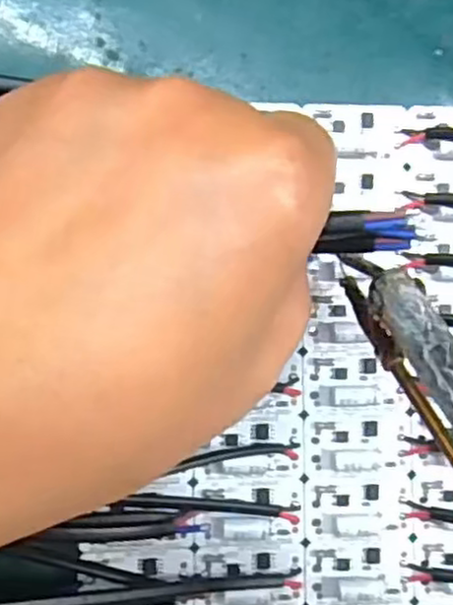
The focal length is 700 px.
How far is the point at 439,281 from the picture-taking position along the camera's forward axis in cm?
22.6

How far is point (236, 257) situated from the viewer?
4.97 inches

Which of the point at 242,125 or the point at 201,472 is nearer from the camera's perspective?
the point at 242,125

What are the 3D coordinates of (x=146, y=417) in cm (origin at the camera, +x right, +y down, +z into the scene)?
(-1.4, 2.1, 12.7)

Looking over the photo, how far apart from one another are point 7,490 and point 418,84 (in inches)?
7.09

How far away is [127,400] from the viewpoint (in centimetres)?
12.4

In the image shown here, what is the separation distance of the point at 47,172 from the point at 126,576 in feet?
0.456

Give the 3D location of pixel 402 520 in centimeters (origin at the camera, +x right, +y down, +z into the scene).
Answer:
(5.6, 6.9, 22.8)

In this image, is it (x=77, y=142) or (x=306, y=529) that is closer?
(x=77, y=142)

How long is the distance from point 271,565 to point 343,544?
0.023 m

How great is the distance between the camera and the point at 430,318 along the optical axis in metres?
0.177

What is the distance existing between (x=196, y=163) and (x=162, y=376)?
0.039 meters

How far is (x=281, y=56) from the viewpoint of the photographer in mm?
222

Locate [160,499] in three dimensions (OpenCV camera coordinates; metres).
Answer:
(-0.020, 0.060, 0.219)

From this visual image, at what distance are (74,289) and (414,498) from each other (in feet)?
0.493

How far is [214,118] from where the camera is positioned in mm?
129

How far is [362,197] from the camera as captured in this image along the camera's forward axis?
0.733ft

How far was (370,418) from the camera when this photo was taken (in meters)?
0.225

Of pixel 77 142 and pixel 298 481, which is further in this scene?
pixel 298 481

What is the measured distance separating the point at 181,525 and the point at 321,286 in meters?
0.086

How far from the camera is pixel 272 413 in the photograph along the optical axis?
22.2cm
